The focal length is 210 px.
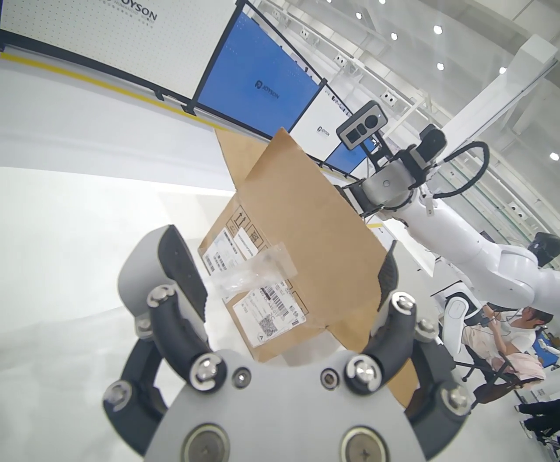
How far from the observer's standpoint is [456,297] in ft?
5.24

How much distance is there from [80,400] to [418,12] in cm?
693.0

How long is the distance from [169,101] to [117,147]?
3.796ft

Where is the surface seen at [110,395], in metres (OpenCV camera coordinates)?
(-0.055, 0.052, 0.060)

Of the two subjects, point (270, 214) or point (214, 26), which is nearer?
point (270, 214)

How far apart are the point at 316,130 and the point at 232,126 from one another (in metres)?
1.39

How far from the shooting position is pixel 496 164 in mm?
4904

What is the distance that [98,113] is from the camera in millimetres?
1324

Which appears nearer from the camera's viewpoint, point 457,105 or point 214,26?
point 214,26

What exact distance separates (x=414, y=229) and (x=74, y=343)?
0.52 meters

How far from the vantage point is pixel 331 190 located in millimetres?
235

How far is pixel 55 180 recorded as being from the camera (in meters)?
0.31

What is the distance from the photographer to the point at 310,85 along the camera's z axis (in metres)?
2.60

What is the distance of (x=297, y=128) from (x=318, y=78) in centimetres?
68.3

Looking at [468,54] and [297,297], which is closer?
[297,297]

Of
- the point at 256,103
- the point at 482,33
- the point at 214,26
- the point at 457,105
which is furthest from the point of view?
the point at 457,105

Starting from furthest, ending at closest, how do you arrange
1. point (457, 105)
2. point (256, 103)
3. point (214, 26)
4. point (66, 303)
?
1. point (457, 105)
2. point (256, 103)
3. point (214, 26)
4. point (66, 303)

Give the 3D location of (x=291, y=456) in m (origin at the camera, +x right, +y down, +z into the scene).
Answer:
(0.001, 0.052, 0.044)

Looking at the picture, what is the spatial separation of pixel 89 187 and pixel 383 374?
479mm

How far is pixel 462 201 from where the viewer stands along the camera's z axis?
5.59 meters

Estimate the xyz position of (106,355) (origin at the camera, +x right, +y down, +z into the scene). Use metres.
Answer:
(-0.212, 0.149, 0.234)

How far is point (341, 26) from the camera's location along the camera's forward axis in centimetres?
567.1

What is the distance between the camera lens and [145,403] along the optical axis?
0.06 meters
